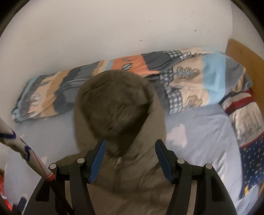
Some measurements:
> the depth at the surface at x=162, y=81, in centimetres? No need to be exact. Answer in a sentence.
The depth of the surface at x=162, y=81 is 40 centimetres.
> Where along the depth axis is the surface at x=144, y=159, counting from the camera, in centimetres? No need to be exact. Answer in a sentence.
The surface at x=144, y=159 has a depth from the camera of 24 centimetres.
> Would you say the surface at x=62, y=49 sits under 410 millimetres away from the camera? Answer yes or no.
No.
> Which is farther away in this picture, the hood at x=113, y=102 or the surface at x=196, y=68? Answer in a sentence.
Between the hood at x=113, y=102 and the surface at x=196, y=68, the more distant from the lens is the surface at x=196, y=68.
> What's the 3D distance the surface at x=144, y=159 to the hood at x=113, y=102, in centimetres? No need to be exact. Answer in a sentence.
Measured point to point, the surface at x=144, y=159 and the hood at x=113, y=102 are 18 centimetres apart.
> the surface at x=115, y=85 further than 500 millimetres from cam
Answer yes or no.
No.
